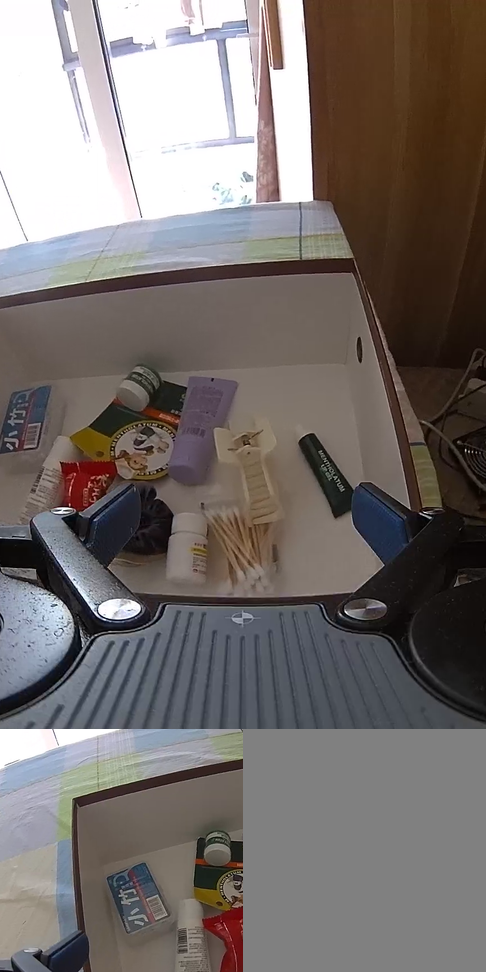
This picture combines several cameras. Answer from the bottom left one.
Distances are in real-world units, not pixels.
**How far are the spot at (233, 877) and the spot at (74, 939) from each other?**
24.0 centimetres.

**How far are the checked cloth at (1, 835) and the spot at (206, 764) from each other?**
37.2 centimetres.

**How far are the spot at (1, 739) and the spot at (169, 887) from each other?**
184.4 centimetres.

**How far are the spot at (44, 842) and the spot at (214, 855) from each other?**
25.4 centimetres.

**What depth does the camera see the checked cloth at (1, 835) at?**
46.3 centimetres.

**How much farther away does the spot at (206, 764) sit than the spot at (74, 939)?**
33.5 centimetres.

**Could you estimate how far the spot at (1, 739) is from the camera?**
172.9 centimetres.

**Check whether the distance from the camera to the spot at (169, 887) exceeds 70 centimetres.**
No.

